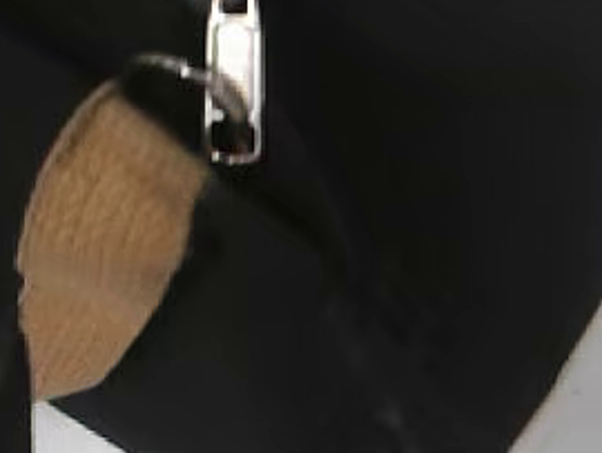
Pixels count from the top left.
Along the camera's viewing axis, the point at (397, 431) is 9.4 cm out.
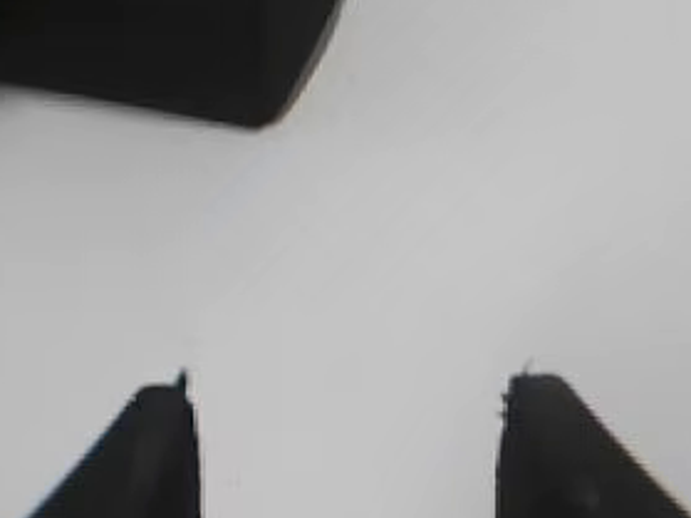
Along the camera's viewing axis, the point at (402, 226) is 45.9 cm out.
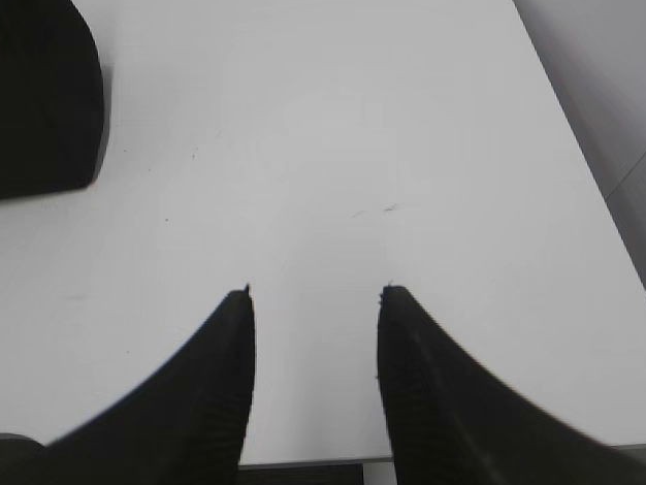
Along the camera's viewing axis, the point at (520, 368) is 33.8 cm out.
